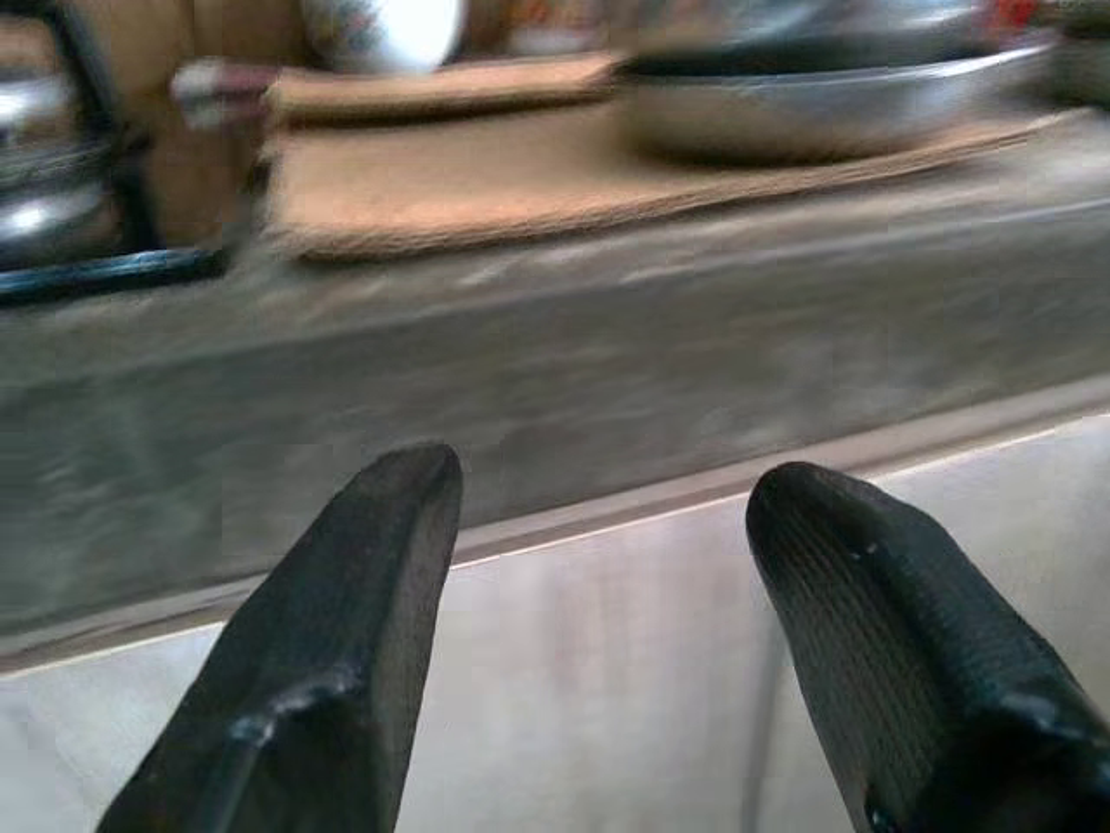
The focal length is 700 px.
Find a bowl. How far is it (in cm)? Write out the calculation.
Position in the image: (784, 103)
Endpoints: (833, 59), (836, 157)
Size in pixels = √((836 − 833)² + (157 − 59)²) = 98 px
True size ≈ 2.9 cm
Distance = focal length × true size ÷ size in pixels = 700 × 2.9 ÷ 98 = 20.7 cm
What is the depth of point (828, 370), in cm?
22.3
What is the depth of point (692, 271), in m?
0.19
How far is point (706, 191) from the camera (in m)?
0.21
